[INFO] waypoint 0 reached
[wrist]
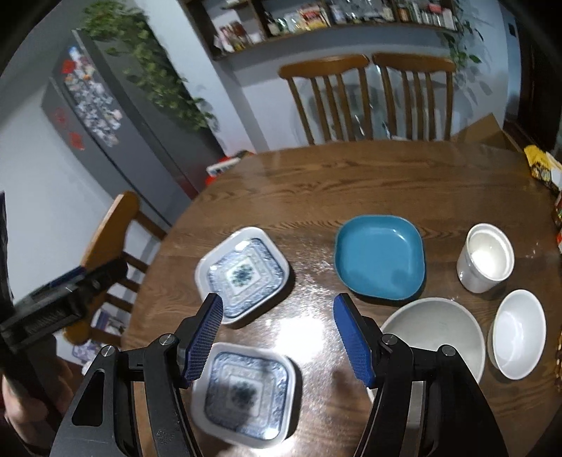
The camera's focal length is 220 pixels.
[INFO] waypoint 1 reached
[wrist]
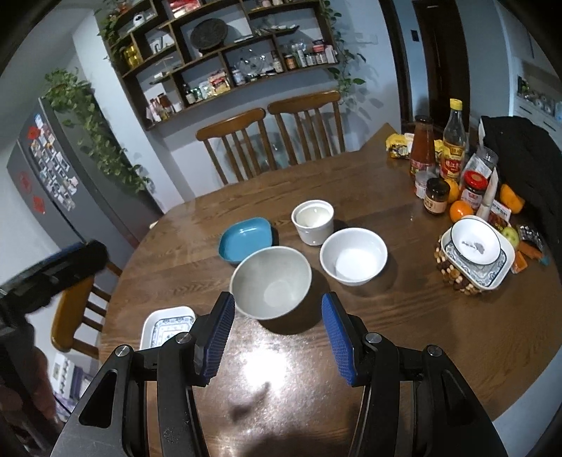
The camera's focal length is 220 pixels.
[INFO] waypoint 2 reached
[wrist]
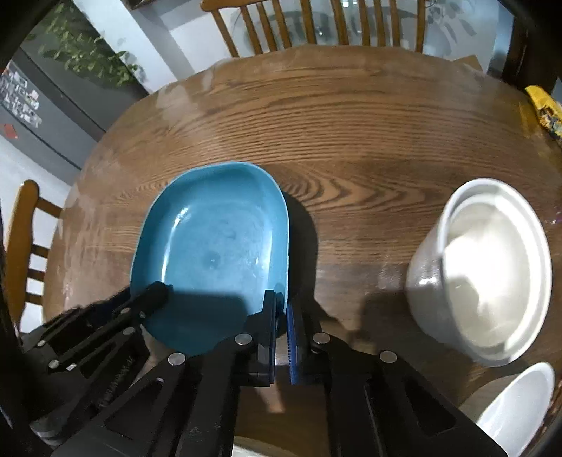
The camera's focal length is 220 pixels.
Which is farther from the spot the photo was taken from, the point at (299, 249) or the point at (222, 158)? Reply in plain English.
It's the point at (222, 158).
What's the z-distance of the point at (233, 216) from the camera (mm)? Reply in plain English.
That's 154 millimetres.
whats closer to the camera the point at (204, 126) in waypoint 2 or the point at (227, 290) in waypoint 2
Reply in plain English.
I'd say the point at (227, 290) in waypoint 2.
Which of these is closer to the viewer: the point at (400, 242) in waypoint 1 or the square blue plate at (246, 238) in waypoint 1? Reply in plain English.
The point at (400, 242) in waypoint 1 is closest.
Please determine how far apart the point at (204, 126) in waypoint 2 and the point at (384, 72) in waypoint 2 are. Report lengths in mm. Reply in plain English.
Around 226 millimetres.
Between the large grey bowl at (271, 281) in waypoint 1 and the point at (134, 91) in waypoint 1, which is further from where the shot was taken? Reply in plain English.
the point at (134, 91) in waypoint 1
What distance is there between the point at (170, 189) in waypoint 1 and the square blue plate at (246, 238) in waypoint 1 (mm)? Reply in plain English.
About 1200 millimetres, straight-line.
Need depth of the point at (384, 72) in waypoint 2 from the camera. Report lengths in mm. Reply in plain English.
Its depth is about 179 millimetres.
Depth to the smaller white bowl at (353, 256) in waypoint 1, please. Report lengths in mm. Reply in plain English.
392 millimetres, roughly.
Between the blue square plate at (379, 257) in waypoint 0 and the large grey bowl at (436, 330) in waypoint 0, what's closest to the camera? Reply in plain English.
I'd say the large grey bowl.
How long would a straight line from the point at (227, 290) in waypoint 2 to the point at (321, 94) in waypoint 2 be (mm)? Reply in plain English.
About 206 millimetres apart.
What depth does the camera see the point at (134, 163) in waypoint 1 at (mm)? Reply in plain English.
1199 millimetres.
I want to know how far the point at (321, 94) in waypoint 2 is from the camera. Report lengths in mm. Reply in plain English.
184 millimetres.
